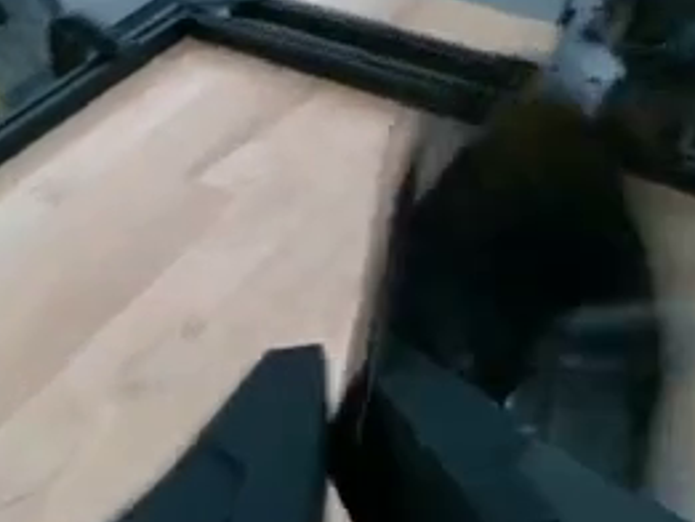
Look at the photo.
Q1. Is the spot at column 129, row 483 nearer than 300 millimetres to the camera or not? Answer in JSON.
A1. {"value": false}

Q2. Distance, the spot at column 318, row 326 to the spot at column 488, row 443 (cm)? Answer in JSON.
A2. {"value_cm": 40.4}

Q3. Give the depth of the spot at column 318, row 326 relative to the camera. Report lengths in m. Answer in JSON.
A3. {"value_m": 0.478}

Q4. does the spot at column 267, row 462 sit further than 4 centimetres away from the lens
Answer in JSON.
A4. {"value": true}

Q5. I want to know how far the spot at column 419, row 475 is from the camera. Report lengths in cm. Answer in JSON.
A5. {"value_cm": 7.8}

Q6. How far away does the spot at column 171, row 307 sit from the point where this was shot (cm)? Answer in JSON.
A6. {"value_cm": 47.9}

